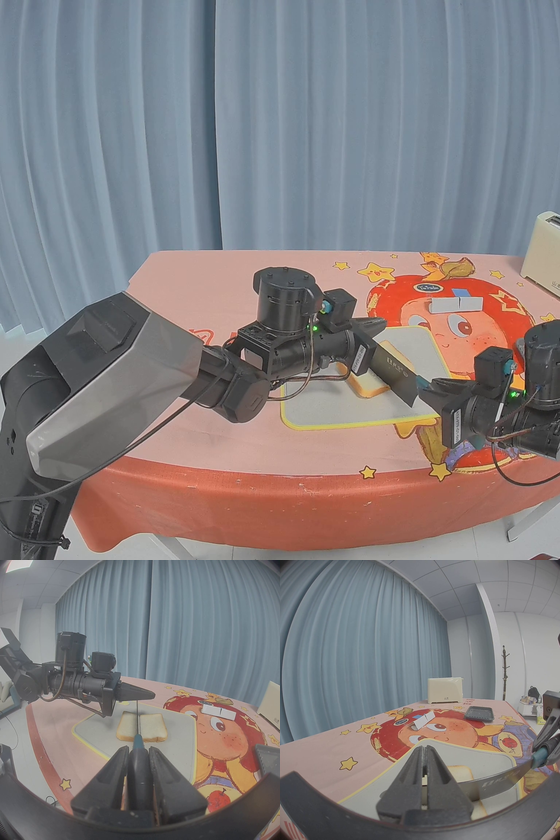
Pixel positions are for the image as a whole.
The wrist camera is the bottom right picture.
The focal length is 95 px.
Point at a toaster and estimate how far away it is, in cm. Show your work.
Location: (445, 690)
Edges: (427, 691), (462, 689)
Span in the image = sqrt((462 - 427)^2 + (691 - 689)^2) = 35 px
True span: about 22.2 cm
Distance = focal length * true span / span in the image = 95 * 22.2 / 35 = 60.3 cm
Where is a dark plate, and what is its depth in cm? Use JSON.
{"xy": [479, 713], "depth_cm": 34.2}
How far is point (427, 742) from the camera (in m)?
0.204
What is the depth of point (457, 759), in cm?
14.4
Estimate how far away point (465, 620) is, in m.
2.135
